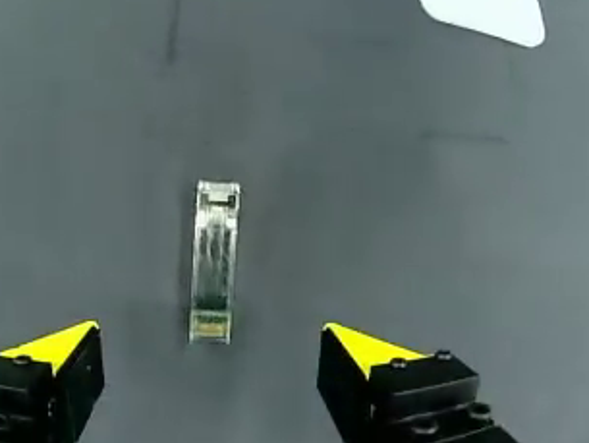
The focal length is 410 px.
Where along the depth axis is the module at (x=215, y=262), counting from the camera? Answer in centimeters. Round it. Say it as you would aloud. Fourteen centimetres.
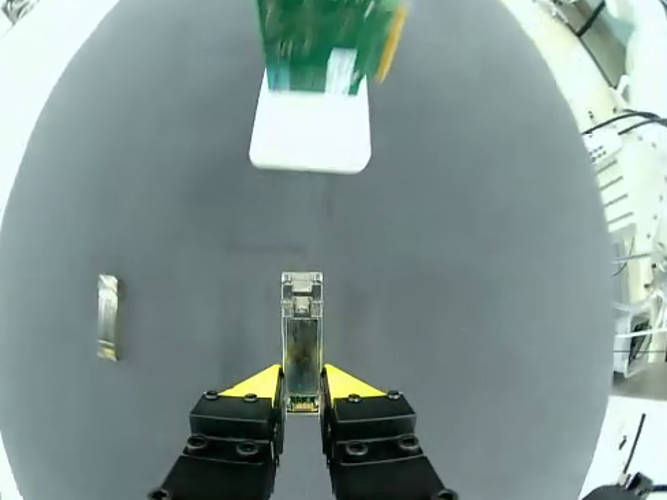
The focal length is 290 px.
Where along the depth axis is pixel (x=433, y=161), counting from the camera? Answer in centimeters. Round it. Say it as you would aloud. Twenty centimetres.
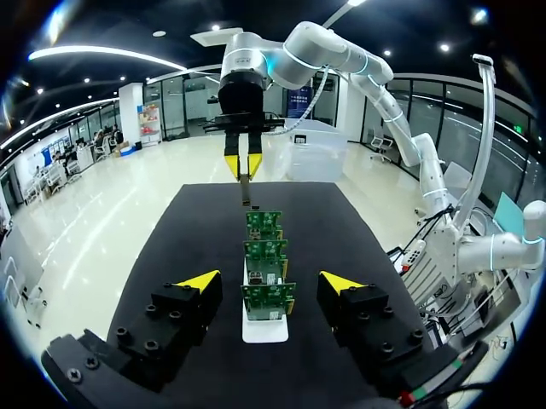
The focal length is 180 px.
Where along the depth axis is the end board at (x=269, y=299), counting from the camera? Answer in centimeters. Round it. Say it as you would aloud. Twenty-one centimetres.
